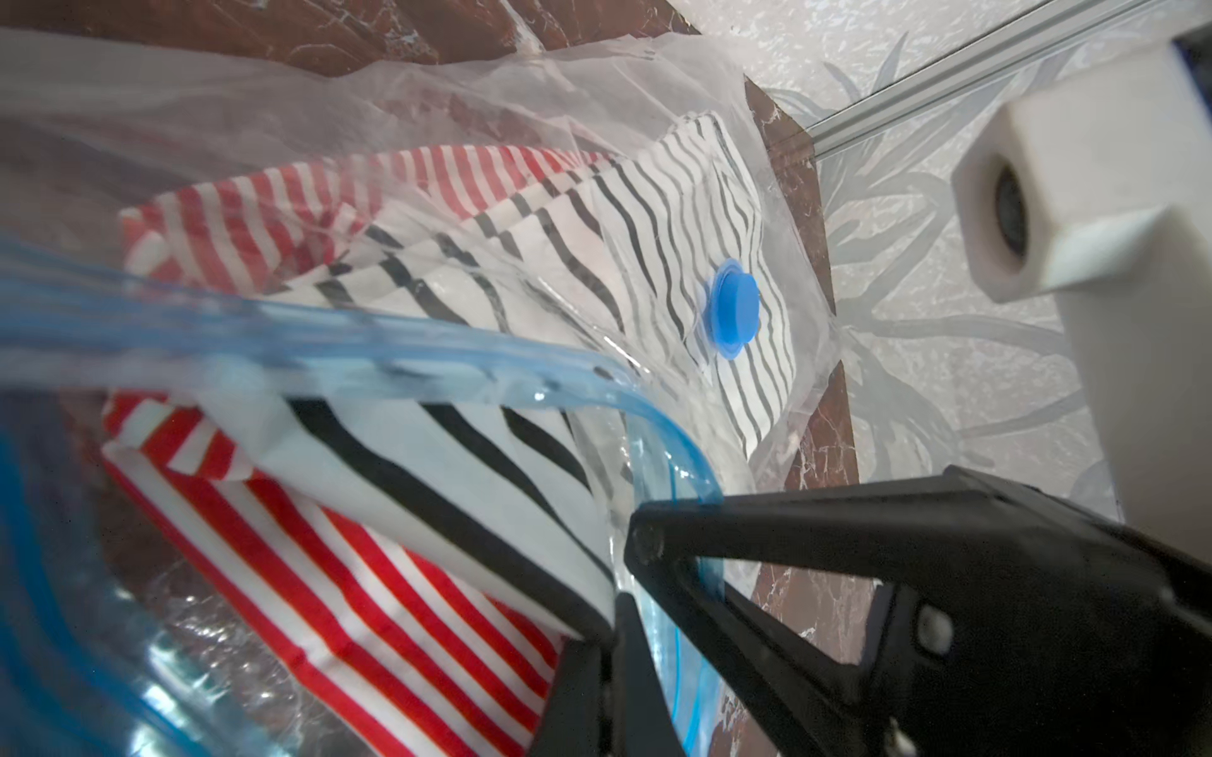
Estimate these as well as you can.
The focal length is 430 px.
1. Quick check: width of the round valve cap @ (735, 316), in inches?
Approximately 1.4in
